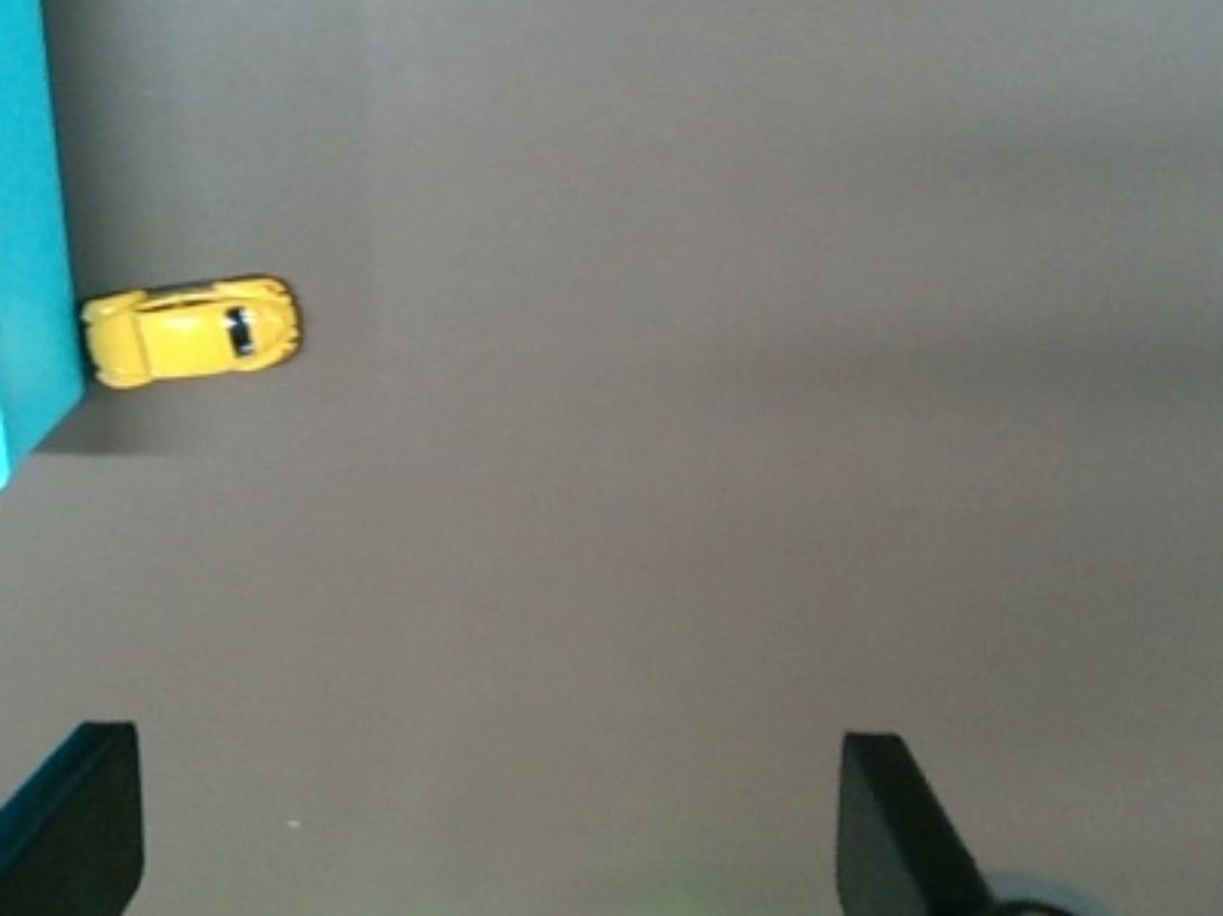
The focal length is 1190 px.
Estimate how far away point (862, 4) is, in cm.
55.0
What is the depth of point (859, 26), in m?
0.553
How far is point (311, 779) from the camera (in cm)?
68.4
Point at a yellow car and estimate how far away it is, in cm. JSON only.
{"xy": [213, 326], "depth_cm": 58.2}
